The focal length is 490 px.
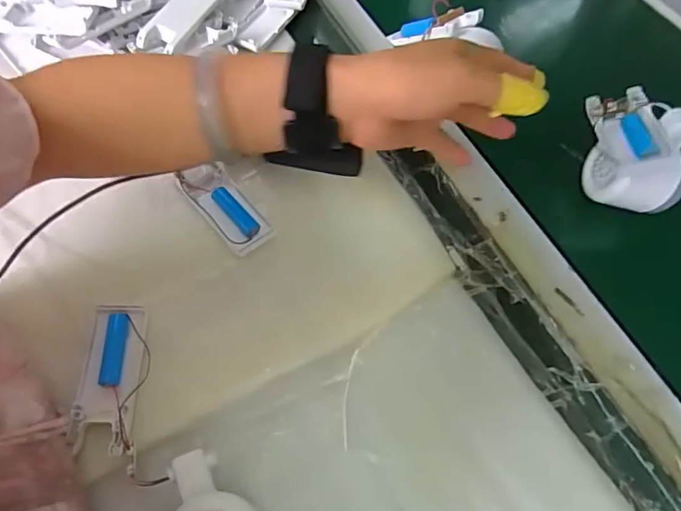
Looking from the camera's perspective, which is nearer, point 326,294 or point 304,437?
point 304,437

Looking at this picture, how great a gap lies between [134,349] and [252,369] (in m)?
0.085

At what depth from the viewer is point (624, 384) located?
1.206 feet

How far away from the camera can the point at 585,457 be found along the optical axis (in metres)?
0.338

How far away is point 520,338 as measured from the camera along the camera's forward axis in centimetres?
38.3

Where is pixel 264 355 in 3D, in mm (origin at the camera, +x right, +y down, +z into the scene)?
(-56, 73, 357)

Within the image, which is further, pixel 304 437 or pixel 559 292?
pixel 559 292

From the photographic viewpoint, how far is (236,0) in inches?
20.89

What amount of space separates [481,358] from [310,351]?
0.406 feet

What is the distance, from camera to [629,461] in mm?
342

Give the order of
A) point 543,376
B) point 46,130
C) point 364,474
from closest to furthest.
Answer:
1. point 46,130
2. point 364,474
3. point 543,376

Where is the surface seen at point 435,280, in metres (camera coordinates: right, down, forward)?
(0.073, 0.020, 0.387)

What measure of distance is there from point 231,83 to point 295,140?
0.052m

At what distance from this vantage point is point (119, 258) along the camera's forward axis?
0.371 m

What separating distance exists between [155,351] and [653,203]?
40.4 cm

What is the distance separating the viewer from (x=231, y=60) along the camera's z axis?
0.954ft

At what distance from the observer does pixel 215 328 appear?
0.357m

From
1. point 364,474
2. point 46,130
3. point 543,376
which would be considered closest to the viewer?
point 46,130

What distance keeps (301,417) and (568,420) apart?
18.4 centimetres

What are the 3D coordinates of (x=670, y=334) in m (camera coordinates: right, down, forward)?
(0.508, 0.123, 0.808)

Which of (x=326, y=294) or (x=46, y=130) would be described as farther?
(x=326, y=294)

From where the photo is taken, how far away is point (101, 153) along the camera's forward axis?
299 millimetres

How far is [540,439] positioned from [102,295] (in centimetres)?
32.0
